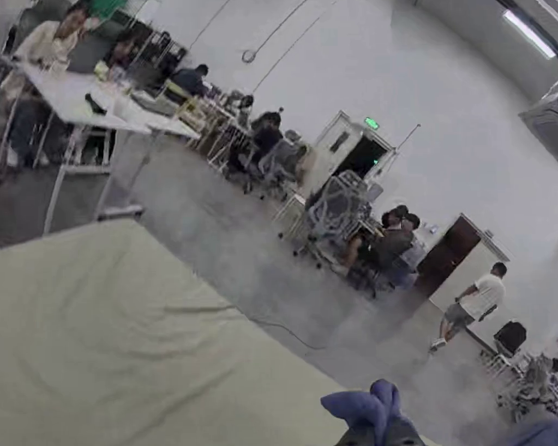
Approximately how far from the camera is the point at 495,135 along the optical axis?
18.705 feet

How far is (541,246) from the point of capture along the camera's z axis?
5.495 meters

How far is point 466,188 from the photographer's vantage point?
6.040m

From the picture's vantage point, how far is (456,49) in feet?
18.954

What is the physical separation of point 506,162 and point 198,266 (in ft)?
22.103

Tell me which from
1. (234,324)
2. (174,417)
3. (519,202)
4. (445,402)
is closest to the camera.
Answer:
(174,417)

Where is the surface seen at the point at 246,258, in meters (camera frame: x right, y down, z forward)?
(-0.314, 0.333, 3.014)

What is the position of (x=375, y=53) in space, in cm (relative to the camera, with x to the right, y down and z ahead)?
(187.8, -398.9, 638.3)

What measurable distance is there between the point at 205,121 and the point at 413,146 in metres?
4.310

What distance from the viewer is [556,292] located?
17.558ft

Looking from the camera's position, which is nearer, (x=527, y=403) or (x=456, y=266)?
(x=527, y=403)

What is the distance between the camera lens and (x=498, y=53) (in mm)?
5046

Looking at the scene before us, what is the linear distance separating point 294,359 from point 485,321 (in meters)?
7.172

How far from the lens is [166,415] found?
2.194ft

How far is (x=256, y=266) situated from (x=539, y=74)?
6425mm

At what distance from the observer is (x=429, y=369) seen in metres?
3.210

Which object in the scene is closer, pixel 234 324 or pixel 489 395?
pixel 234 324

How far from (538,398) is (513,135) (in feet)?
18.642

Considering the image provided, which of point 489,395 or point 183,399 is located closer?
point 183,399

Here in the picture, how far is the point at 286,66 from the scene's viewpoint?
6995 millimetres

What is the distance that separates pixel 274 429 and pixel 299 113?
6.988 meters

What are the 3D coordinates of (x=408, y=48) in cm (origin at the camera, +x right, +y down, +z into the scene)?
(258.1, -416.1, 613.7)

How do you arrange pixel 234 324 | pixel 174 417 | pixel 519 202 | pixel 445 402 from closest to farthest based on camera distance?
pixel 174 417, pixel 234 324, pixel 445 402, pixel 519 202
